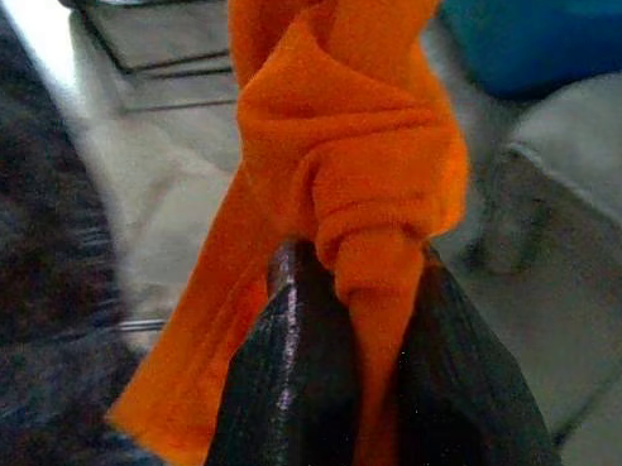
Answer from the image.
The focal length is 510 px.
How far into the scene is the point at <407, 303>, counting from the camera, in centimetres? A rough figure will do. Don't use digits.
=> Seven centimetres.
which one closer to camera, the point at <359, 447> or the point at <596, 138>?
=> The point at <359, 447>.
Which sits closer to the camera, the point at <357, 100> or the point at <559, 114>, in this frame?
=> The point at <357, 100>.
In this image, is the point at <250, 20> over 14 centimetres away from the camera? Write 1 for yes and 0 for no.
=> 0
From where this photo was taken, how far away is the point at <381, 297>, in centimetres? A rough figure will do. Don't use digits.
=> Six centimetres.
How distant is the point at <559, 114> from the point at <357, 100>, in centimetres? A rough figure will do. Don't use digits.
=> Forty centimetres.
